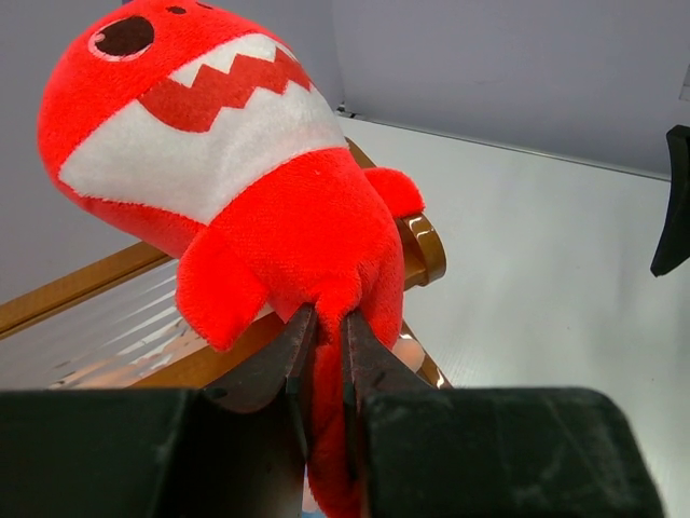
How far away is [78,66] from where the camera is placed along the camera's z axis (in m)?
0.145

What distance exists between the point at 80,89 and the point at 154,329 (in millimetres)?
139

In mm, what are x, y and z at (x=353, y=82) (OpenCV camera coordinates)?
(9, -337, 777)

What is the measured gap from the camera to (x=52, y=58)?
345 millimetres

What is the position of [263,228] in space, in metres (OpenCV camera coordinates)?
(-0.029, -0.013, 0.145)

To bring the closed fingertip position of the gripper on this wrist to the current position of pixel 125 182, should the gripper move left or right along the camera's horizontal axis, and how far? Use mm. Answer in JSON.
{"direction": "left", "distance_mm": 72}

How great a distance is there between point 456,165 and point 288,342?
0.611 metres

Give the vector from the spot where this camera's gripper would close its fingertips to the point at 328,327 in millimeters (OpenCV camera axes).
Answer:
(0, 2, -25)

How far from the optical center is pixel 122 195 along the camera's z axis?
0.151 meters

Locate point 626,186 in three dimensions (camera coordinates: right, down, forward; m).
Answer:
(0.399, -0.113, 0.597)

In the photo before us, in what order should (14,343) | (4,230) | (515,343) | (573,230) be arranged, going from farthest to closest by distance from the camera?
(573,230) > (515,343) > (4,230) > (14,343)

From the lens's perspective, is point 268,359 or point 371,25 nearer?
point 268,359

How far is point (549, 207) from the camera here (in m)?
0.588

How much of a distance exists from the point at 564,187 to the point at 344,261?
57.7 cm

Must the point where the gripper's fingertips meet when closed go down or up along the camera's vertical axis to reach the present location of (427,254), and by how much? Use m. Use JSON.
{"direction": "up", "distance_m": 0.021}

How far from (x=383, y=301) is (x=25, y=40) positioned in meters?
0.370

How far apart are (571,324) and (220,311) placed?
45.5 cm

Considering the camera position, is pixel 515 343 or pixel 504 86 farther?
pixel 504 86

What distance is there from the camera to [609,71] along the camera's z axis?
574 millimetres

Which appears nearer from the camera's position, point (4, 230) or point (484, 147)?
point (4, 230)

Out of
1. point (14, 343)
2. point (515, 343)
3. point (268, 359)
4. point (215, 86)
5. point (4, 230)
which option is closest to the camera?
point (268, 359)

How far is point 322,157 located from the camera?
0.155 meters

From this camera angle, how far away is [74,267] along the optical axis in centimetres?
41.9

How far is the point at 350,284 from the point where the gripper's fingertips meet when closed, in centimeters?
2.0

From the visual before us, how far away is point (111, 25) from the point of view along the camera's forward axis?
0.492ft

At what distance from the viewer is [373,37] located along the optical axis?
27.23 inches

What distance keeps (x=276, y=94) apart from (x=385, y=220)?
0.197 ft
